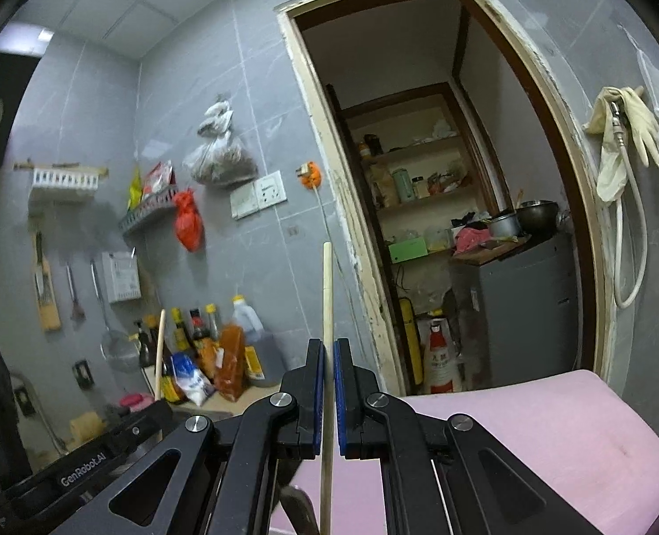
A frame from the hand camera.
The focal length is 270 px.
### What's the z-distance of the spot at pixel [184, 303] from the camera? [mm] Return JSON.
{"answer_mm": 820}

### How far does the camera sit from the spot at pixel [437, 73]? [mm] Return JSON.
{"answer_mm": 1545}

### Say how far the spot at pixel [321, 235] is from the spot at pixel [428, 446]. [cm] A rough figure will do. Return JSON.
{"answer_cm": 63}

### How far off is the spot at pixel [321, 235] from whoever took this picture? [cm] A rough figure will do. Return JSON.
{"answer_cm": 68}

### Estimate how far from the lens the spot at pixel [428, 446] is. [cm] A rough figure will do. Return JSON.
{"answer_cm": 6}

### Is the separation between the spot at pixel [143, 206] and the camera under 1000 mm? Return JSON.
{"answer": true}

